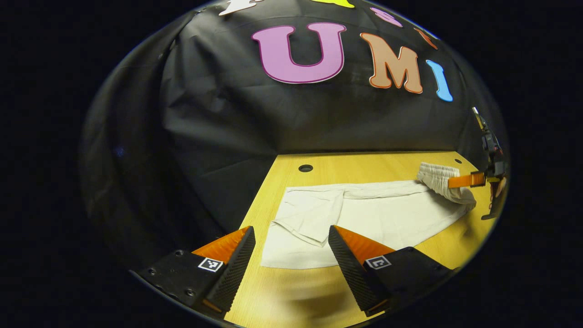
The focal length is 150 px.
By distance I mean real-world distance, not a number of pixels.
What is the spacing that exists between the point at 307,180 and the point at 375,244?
374 millimetres

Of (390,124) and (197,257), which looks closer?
(197,257)

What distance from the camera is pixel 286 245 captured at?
0.24 metres

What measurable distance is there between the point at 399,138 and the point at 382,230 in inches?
19.70

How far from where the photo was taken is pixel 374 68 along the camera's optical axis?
0.34m

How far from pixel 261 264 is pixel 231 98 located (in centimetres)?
54.6

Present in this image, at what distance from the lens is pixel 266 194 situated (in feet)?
1.39

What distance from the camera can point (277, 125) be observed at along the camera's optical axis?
20.44 inches

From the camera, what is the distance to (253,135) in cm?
55.1

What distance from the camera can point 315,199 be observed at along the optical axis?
1.199 feet

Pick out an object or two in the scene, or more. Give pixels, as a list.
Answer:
- cuffs [437,177]

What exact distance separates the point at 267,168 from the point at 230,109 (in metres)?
0.33

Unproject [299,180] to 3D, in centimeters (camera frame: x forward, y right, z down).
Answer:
(46.8, 2.8, 4.9)

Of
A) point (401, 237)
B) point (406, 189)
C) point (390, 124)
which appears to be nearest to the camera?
point (401, 237)

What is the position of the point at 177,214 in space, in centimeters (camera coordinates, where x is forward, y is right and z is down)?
(43.2, -46.5, 22.1)

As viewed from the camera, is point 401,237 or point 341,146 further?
point 341,146

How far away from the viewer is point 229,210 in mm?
634

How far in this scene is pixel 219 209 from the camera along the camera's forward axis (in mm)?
611
